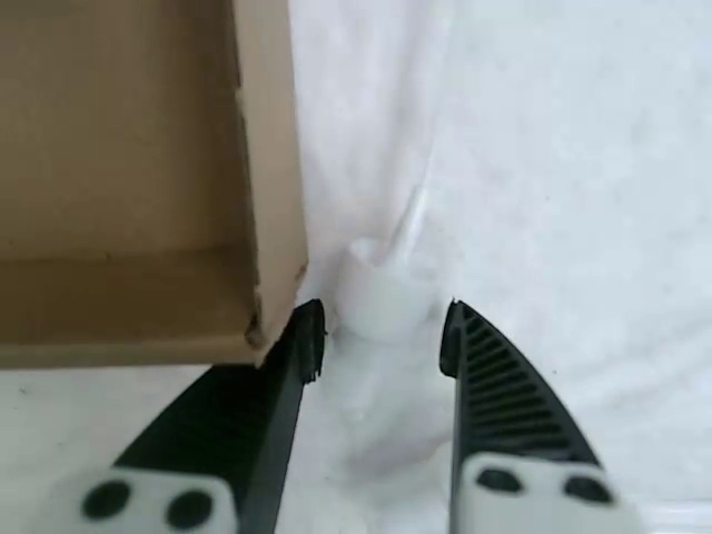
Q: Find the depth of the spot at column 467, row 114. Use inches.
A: 4.9 inches
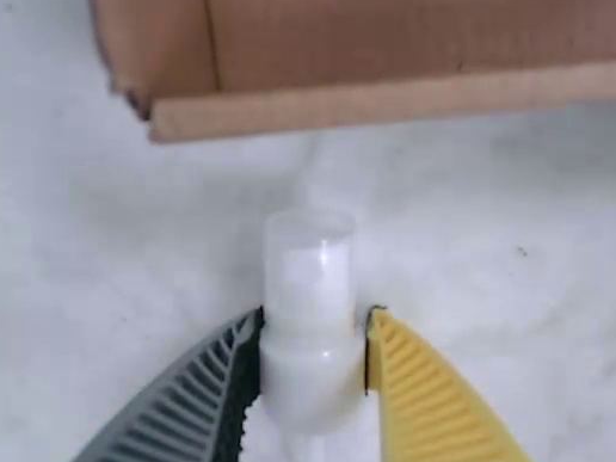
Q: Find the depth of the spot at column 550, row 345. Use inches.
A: 5.4 inches
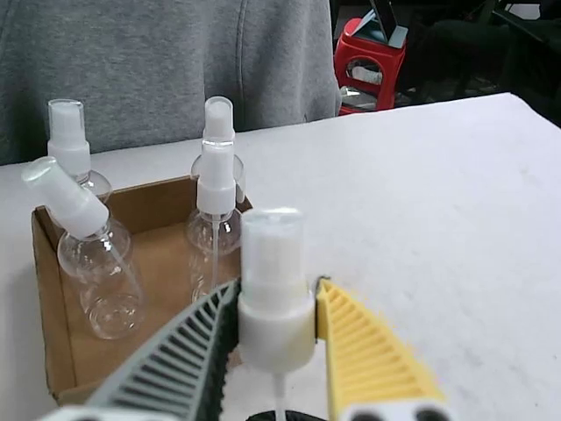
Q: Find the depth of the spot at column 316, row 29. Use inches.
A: 19.1 inches
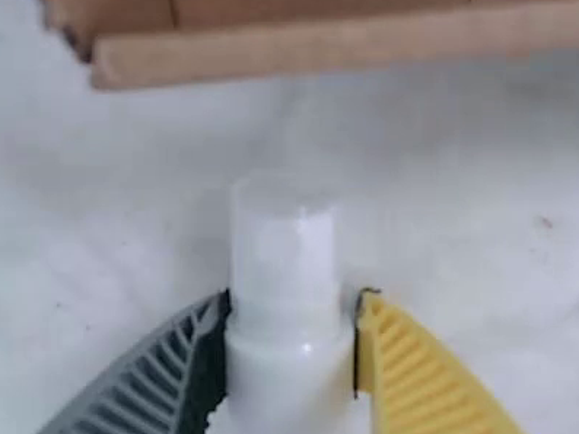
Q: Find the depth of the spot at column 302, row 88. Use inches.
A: 4.9 inches
